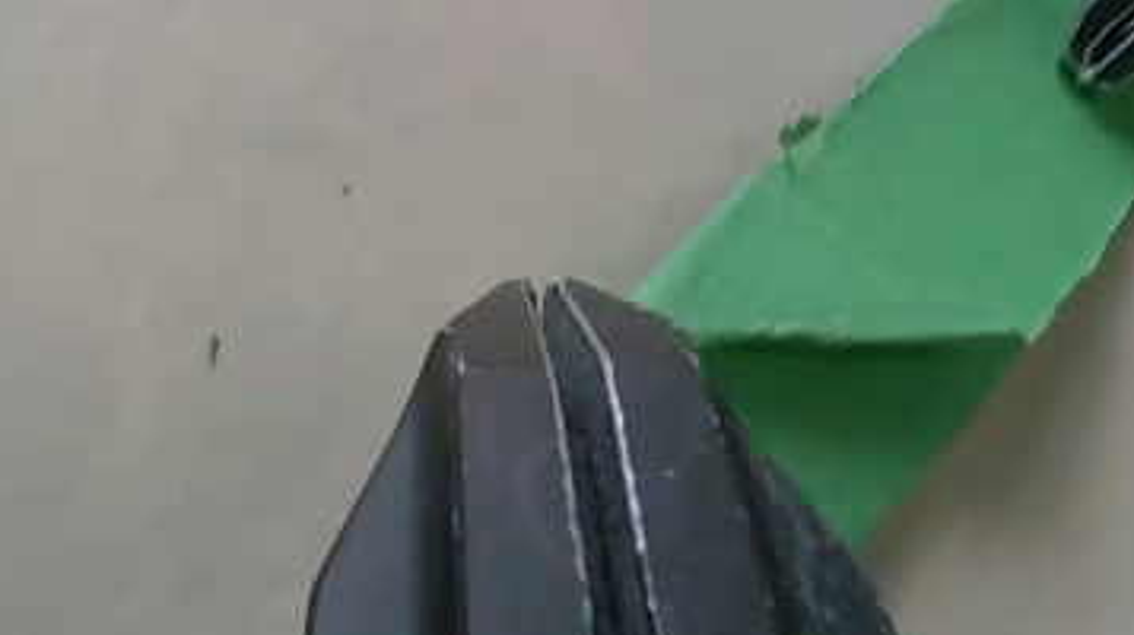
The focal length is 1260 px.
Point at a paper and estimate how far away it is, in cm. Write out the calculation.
Position in the image: (859, 296)
Opposite edges: (807, 119), (1040, 329)
Size in pixels = √((1040 - 807)² + (329 - 119)²) = 314 px
Physical size ≈ 3.7 cm
Depth = focal length · physical size / size in pixels = 1260 · 3.7 / 314 = 14.8 cm
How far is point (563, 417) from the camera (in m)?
0.07
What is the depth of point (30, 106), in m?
0.14
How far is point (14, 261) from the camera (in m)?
0.13
